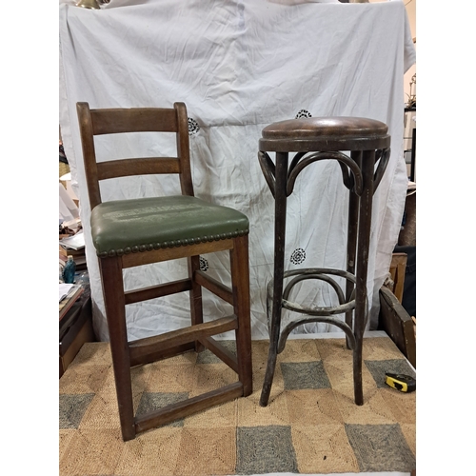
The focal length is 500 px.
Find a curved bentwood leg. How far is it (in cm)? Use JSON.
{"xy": [277, 272], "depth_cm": 130.7}
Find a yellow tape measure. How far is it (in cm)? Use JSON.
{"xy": [401, 382], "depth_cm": 144.7}
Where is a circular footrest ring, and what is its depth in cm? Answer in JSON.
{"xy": [314, 311], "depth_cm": 133.9}
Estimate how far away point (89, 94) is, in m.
1.593
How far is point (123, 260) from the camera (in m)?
1.200
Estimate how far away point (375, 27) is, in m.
1.569
